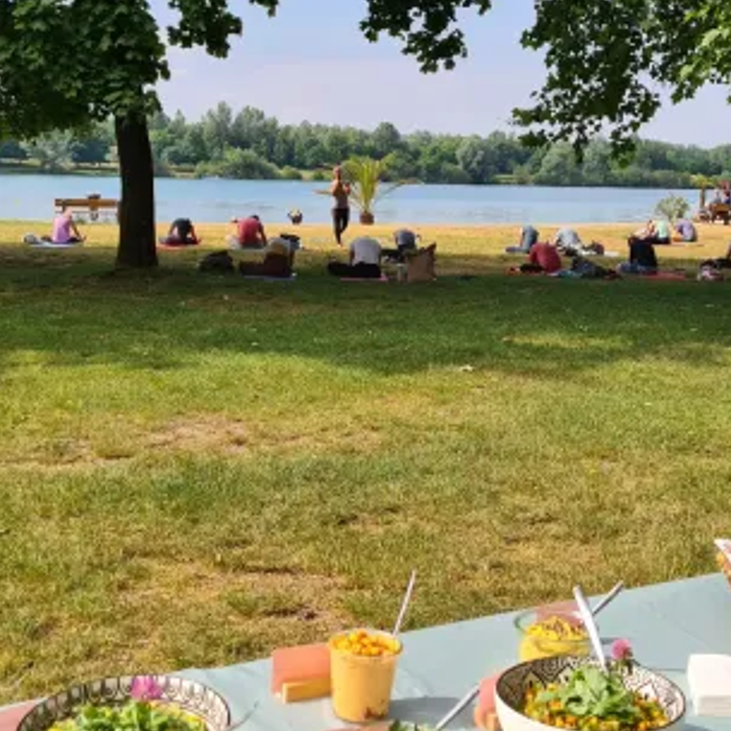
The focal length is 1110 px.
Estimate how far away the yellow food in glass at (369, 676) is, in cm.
215.0
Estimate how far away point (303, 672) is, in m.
2.256
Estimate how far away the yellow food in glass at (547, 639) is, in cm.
234.4
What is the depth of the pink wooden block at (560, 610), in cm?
251.4
